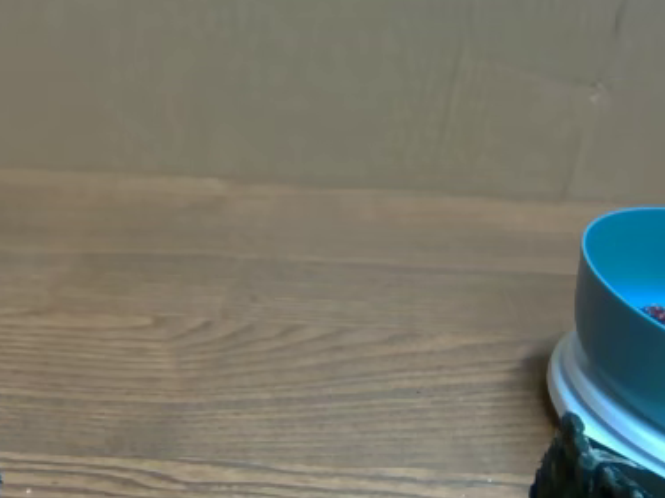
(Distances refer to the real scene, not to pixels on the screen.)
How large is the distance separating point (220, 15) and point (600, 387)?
1.442 ft

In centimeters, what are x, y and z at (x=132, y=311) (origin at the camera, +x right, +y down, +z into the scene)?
(-14.1, 4.4, 39.3)

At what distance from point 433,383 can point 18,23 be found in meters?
0.49

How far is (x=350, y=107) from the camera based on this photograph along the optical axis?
0.58 m

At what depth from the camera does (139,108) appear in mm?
569

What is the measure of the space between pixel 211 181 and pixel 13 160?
216 mm

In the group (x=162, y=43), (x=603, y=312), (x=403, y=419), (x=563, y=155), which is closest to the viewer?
(x=603, y=312)

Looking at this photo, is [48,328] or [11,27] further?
[11,27]

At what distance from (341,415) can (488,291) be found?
19.0 cm

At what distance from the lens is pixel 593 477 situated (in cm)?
8.8

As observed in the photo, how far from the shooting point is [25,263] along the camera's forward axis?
0.43m

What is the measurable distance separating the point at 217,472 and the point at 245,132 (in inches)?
15.11

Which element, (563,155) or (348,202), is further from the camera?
(563,155)

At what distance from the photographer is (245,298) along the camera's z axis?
16.59 inches

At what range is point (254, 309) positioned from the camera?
411 millimetres

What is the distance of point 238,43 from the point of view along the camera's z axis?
54.7cm

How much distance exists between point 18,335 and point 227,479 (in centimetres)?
17.9

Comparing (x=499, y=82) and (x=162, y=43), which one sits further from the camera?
(x=499, y=82)

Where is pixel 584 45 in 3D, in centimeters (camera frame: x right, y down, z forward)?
(23.8, -19.4, 57.3)

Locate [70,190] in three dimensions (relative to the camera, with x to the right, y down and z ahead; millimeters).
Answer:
(-261, -58, 550)

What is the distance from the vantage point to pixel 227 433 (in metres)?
0.31

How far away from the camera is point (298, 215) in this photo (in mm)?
551

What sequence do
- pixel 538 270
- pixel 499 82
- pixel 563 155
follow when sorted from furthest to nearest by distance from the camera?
pixel 563 155
pixel 499 82
pixel 538 270
